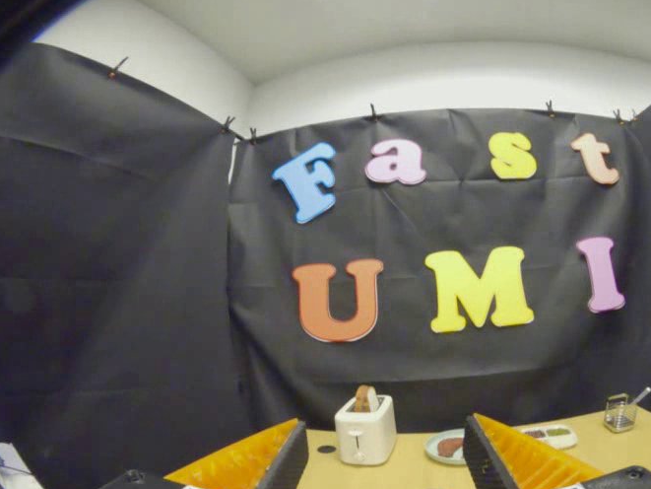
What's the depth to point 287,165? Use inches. 53.6 in.
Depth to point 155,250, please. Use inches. 36.5 in.
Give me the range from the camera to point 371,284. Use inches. 41.4 in.
